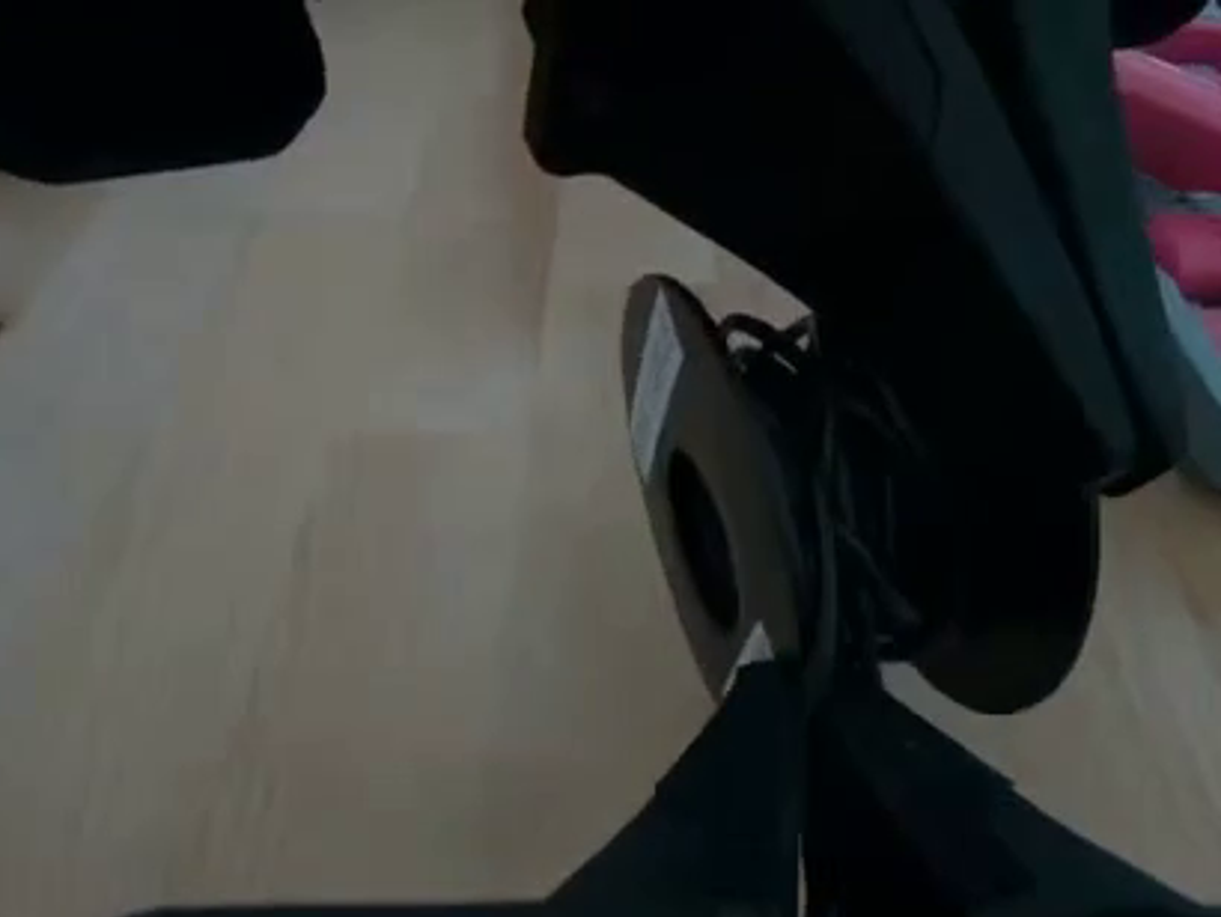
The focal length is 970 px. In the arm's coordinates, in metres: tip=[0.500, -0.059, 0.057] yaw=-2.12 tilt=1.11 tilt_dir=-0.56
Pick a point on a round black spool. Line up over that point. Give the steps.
Round black spool: pixel (775, 510)
Where the gripper would land: (801, 706)
Offset right in the picture ≈ -0.004 m
Offset up in the picture ≈ 0.015 m
Picture right, in the arm's axes = (cos(yaw), sin(yaw)) = (cos(-2.12), sin(-2.12)) = (-0.522, -0.853)
Picture up, in the arm's axes = (-sin(yaw), cos(yaw)) = (0.853, -0.522)
Move = offset right · picture right + offset up · picture up = -0.004 · (-0.522, -0.853) + 0.015 · (0.853, -0.522) = (0.015, -0.004) m
Goal = tip + move = (0.500, -0.059) + (0.015, -0.004) = (0.515, -0.063) m
Length of the move = √(0.015² + (-0.004)²) = 0.016 m
Lined up before the move (within 0.02 m)? 0.016 < 0.02, so yes
